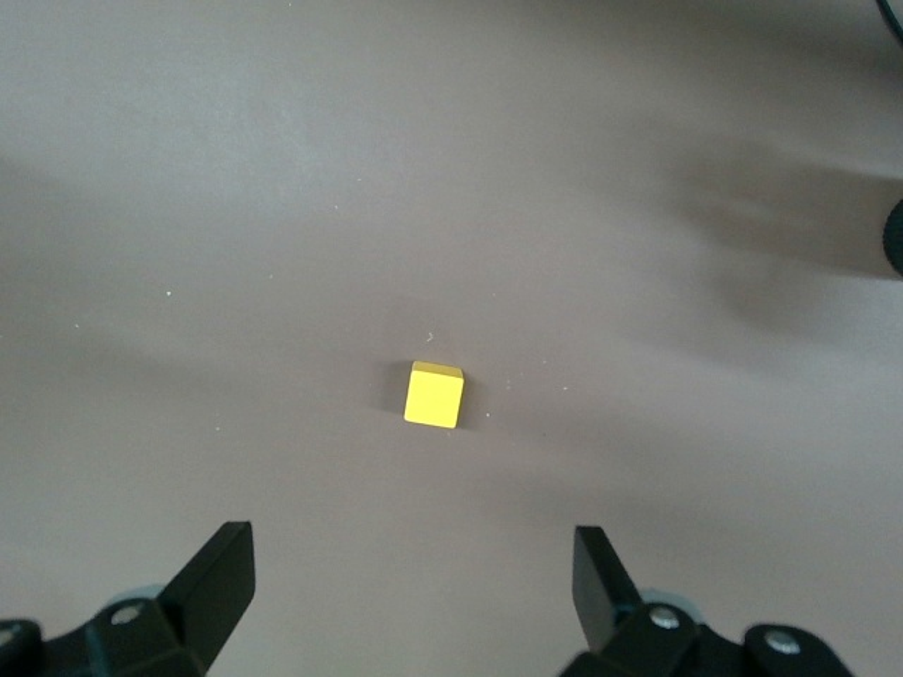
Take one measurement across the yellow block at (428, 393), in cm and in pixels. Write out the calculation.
Real span: about 4.8 cm
Edge pixels: (409, 390), (461, 399)
Span in pixels = sqrt((461 - 409)^2 + (399 - 390)^2) = 53 px
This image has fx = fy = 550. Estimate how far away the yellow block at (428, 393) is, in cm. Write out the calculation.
Depth = focal length * real span / span in pixels = 550 * 4.8 / 53 = 49.8 cm
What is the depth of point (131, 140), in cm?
52.7
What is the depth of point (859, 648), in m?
0.602
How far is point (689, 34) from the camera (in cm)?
51.2
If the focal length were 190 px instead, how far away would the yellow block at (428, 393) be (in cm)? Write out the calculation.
Depth = focal length * real span / span in pixels = 190 * 4.8 / 53 = 17.2 cm
